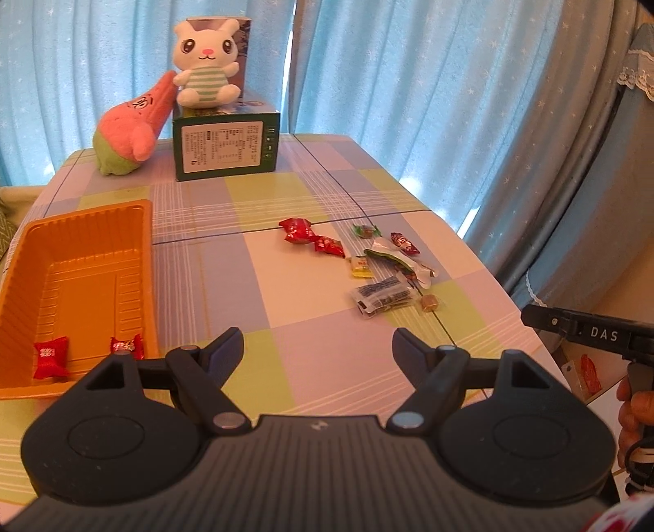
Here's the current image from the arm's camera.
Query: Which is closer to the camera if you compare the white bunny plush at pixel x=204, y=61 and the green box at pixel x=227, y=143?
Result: Looks like the white bunny plush.
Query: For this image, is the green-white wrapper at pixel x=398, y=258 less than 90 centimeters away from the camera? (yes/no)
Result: yes
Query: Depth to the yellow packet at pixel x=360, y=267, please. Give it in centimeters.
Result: 43.5 centimeters or so.
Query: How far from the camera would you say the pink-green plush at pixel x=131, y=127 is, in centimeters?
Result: Maybe 47.6 centimeters.
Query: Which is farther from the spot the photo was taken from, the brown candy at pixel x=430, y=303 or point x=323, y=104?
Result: Point x=323, y=104 sits farther back.
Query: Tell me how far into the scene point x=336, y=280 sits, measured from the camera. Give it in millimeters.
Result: It's about 419 millimeters away.
